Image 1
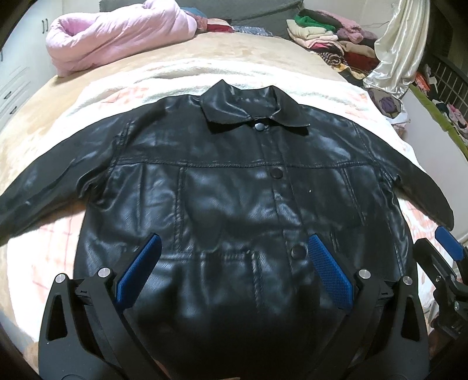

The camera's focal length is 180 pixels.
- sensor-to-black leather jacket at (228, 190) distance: 20.9 cm
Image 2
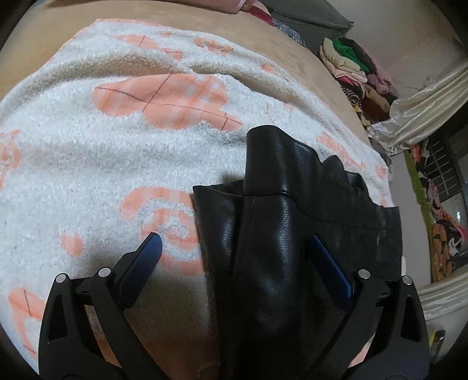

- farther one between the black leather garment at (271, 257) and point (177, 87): point (177, 87)
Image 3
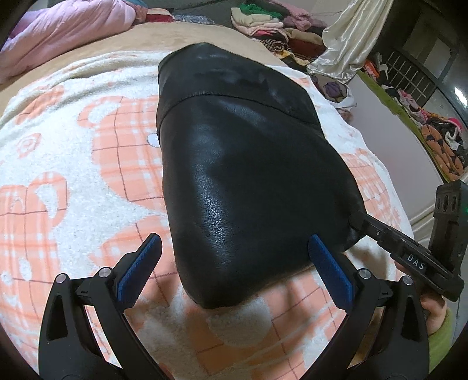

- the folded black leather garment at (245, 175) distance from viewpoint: 11.7 cm
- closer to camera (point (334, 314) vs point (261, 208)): point (261, 208)
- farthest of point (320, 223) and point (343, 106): point (343, 106)
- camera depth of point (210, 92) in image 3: 14.0 cm
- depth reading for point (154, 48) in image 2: 15.9 cm
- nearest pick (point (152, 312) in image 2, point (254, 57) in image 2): point (152, 312) in image 2
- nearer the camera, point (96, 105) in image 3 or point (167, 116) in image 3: point (167, 116) in image 3
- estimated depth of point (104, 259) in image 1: 13.2 cm
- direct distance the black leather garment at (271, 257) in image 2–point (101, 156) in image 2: 12.8 cm
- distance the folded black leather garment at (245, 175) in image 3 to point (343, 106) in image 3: 151.4 cm
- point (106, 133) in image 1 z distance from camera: 21.9 cm
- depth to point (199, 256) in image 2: 11.4 cm
